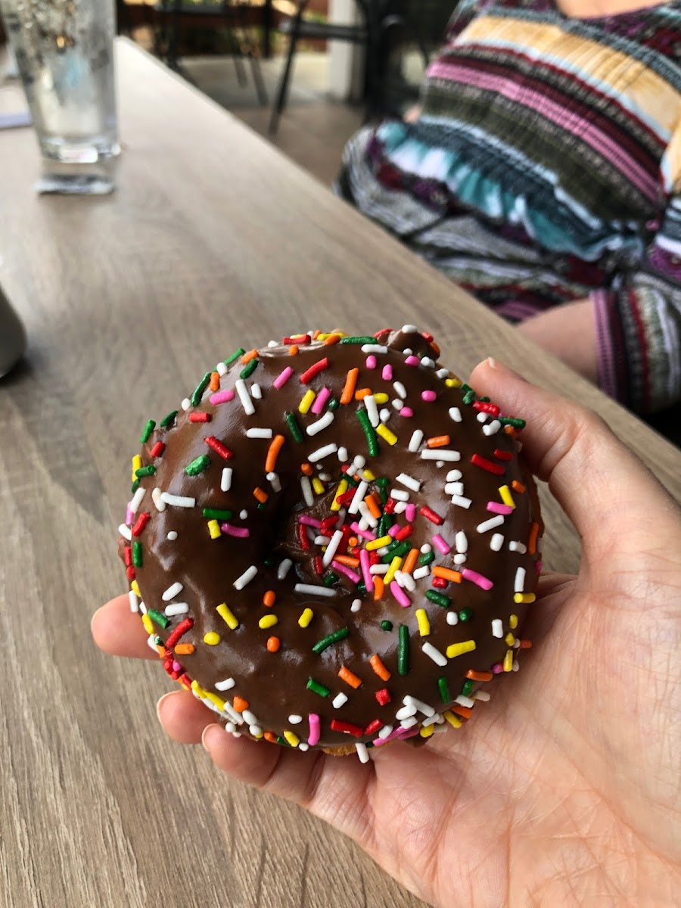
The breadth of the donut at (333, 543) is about 0.09 m.
